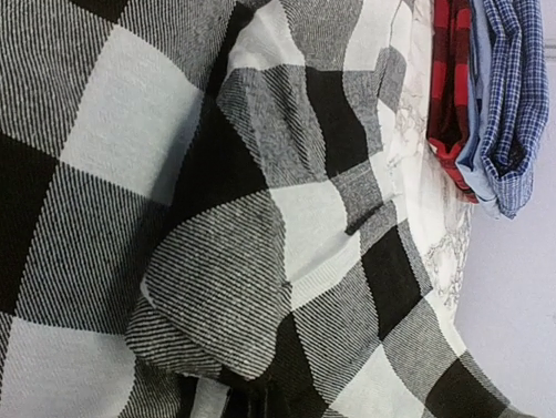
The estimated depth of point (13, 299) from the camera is 3in.
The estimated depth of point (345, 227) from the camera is 5in.
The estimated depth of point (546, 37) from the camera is 19in.
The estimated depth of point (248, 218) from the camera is 4in.
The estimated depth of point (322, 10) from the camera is 5in.
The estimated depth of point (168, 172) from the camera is 4in.
